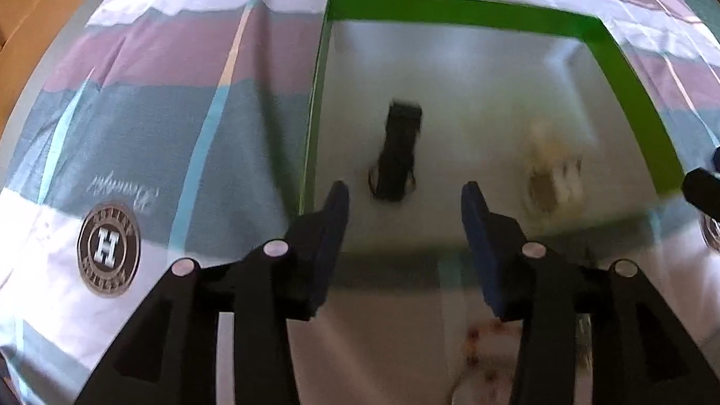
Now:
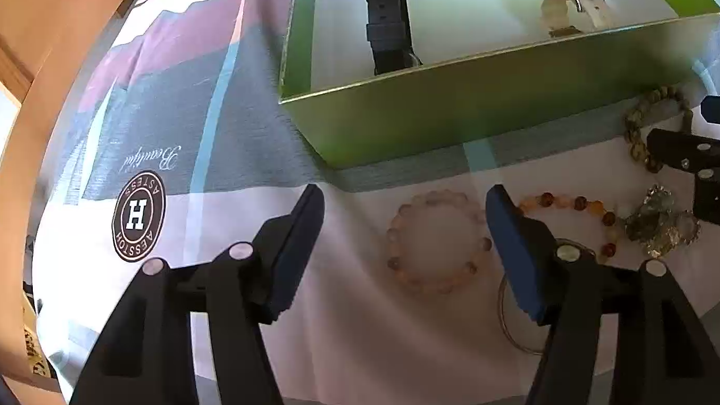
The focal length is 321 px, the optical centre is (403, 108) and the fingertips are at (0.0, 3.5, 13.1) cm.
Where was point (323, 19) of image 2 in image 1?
[326, 98]
